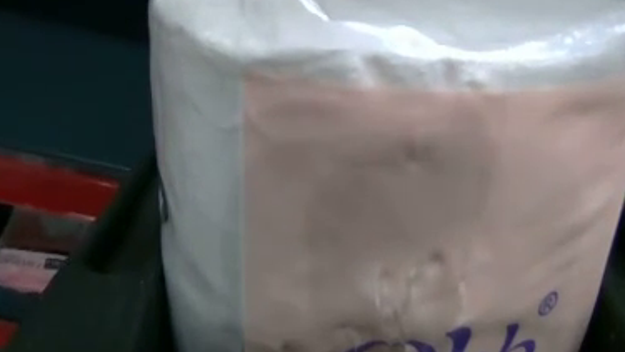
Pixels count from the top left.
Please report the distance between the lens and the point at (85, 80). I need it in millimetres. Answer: 466mm
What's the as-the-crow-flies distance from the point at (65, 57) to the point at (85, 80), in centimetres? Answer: 3.5cm
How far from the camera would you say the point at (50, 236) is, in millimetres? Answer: 783mm
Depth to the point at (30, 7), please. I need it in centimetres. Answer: 51.4cm
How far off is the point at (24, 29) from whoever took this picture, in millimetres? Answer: 488mm
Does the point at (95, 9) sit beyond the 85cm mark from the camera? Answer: no
